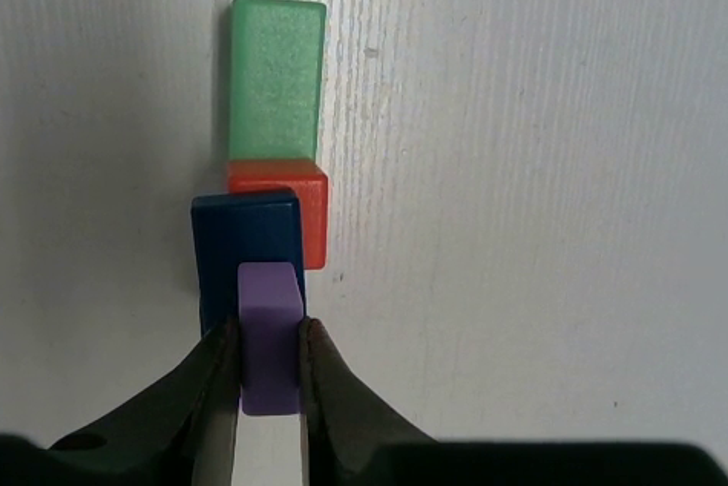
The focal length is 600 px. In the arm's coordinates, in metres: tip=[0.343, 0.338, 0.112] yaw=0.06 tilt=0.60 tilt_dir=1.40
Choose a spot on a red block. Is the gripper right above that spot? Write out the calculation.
Red block: pixel (302, 177)
Where the gripper would land: (272, 330)
Error right in the picture ≈ 0.013 m
Error up in the picture ≈ 0.031 m
Picture right, in the arm's axes = (cos(yaw), sin(yaw)) = (cos(0.06), sin(0.06)) = (0.998, 0.060)
Picture up, in the arm's axes = (-sin(yaw), cos(yaw)) = (-0.060, 0.998)
Move = error right × picture right + error up × picture up = 0.013 × (0.998, 0.060) + 0.031 × (-0.060, 0.998) = (0.011, 0.032) m
Target = tip + move = (0.343, 0.338) + (0.011, 0.032) = (0.354, 0.370) m
Length of the move = √(0.011² + 0.032²) = 0.034 m
Lined up (within 0.02 m)? 0.034 ≥ 0.02, so no
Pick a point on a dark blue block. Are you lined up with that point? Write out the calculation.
Dark blue block: pixel (238, 227)
Where the gripper would land: (272, 330)
Error right in the picture ≈ -0.007 m
Error up in the picture ≈ 0.020 m
Picture right, in the arm's axes = (cos(yaw), sin(yaw)) = (cos(0.06), sin(0.06)) = (0.998, 0.060)
Picture up, in the arm's axes = (-sin(yaw), cos(yaw)) = (-0.060, 0.998)
Move = error right × picture right + error up × picture up = -0.007 × (0.998, 0.060) + 0.020 × (-0.060, 0.998) = (-0.008, 0.020) m
Target = tip + move = (0.343, 0.338) + (-0.008, 0.020) = (0.335, 0.358) m
Length of the move = √((-0.008)² + 0.020²) = 0.022 m
Lined up (within 0.02 m)? 0.022 ≥ 0.02, so no
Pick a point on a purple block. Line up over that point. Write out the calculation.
Purple block: pixel (272, 304)
Where the gripper would land: (272, 330)
Error right in the picture ≈ -0.001 m
Error up in the picture ≈ 0.009 m
Picture right, in the arm's axes = (cos(yaw), sin(yaw)) = (cos(0.06), sin(0.06)) = (0.998, 0.060)
Picture up, in the arm's axes = (-sin(yaw), cos(yaw)) = (-0.060, 0.998)
Move = error right × picture right + error up × picture up = -0.001 × (0.998, 0.060) + 0.009 × (-0.060, 0.998) = (-0.002, 0.009) m
Target = tip + move = (0.343, 0.338) + (-0.002, 0.009) = (0.341, 0.347) m
Length of the move = √((-0.002)² + 0.009²) = 0.009 m
Lined up before moving (within 0.02 m)? 0.009 < 0.02, so yes
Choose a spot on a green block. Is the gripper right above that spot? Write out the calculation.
Green block: pixel (278, 36)
Where the gripper would land: (272, 330)
Error right in the picture ≈ 0.009 m
Error up in the picture ≈ 0.073 m
Picture right, in the arm's axes = (cos(yaw), sin(yaw)) = (cos(0.06), sin(0.06)) = (0.998, 0.060)
Picture up, in the arm's axes = (-sin(yaw), cos(yaw)) = (-0.060, 0.998)
Move = error right × picture right + error up × picture up = 0.009 × (0.998, 0.060) + 0.073 × (-0.060, 0.998) = (0.005, 0.073) m
Target = tip + move = (0.343, 0.338) + (0.005, 0.073) = (0.348, 0.411) m
Length of the move = √(0.005² + 0.073²) = 0.073 m
Lined up (within 0.02 m)? 0.073 ≥ 0.02, so no
